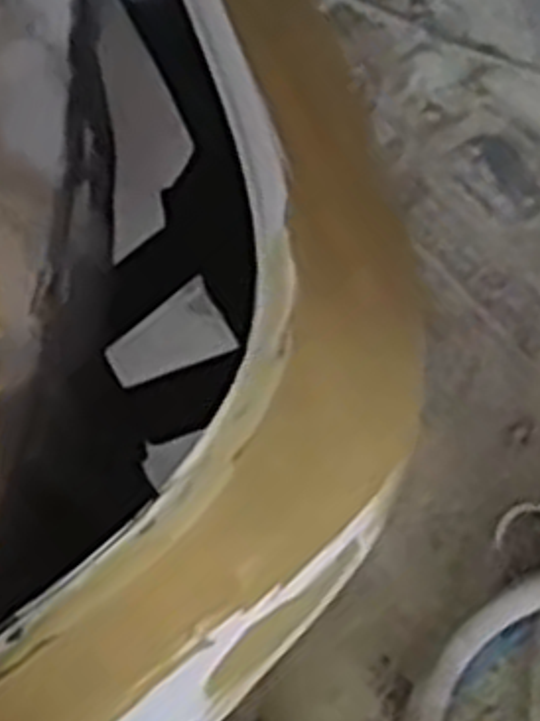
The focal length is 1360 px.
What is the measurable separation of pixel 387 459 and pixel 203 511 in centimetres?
17.4

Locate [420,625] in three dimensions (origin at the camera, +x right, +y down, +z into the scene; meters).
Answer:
(0.143, 0.251, 1.368)

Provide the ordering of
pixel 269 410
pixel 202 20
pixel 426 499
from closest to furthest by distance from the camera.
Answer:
pixel 269 410
pixel 202 20
pixel 426 499

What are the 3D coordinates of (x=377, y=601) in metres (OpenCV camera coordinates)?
(0.103, 0.231, 1.381)

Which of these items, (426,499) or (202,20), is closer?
(202,20)

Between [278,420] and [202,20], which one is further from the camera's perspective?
[202,20]

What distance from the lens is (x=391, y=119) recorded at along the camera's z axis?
1.681 metres

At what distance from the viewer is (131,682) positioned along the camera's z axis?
64.1 cm

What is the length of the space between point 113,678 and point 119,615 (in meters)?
0.059

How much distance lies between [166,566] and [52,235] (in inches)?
7.07

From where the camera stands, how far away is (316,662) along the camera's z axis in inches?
53.54

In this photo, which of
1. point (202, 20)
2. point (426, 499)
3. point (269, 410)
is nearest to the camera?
point (269, 410)

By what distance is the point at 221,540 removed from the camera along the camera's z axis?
596 millimetres

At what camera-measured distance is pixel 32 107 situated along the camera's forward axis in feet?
2.200

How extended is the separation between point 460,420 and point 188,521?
3.143 feet

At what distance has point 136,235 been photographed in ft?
3.184

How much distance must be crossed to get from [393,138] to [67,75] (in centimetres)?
100.5

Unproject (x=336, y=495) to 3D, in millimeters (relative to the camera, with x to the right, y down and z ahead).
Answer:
(31, 64, 675)

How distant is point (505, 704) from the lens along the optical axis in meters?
1.342

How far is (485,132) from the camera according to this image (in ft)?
5.491

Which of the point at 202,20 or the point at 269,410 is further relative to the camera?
the point at 202,20

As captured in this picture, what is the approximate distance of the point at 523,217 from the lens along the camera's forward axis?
1.606m

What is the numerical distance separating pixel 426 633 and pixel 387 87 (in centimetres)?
68.5
